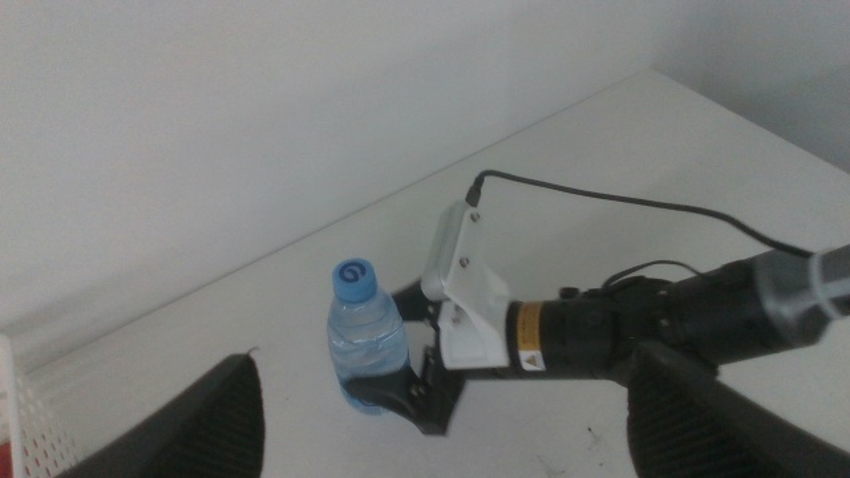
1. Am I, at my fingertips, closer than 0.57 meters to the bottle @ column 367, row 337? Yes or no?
yes
